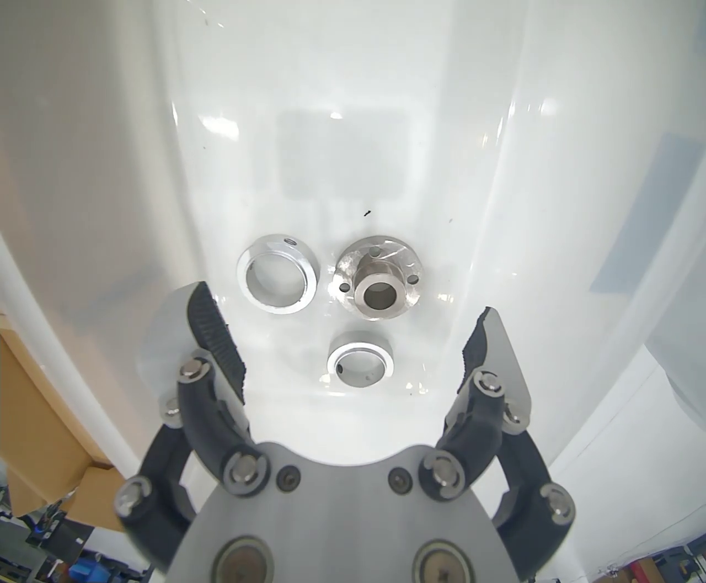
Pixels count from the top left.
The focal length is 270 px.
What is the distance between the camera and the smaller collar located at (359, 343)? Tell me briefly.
The camera is 18.6 centimeters from the smaller collar located at (359, 343).
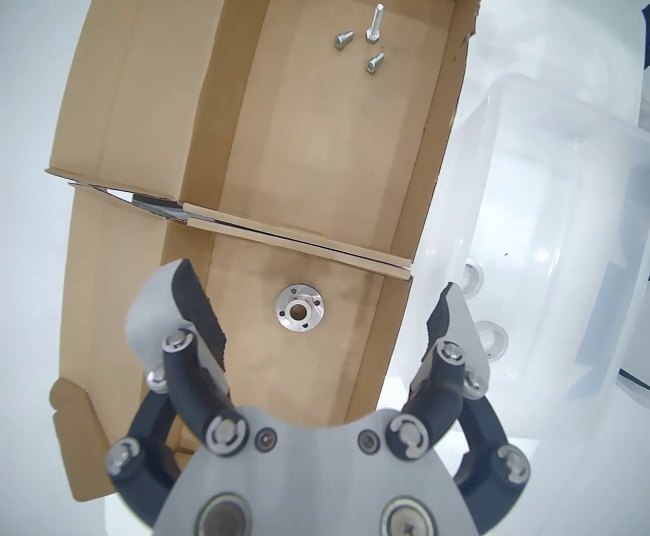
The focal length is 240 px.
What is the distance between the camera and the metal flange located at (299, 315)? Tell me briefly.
The camera is 27.0 centimeters from the metal flange located at (299, 315).
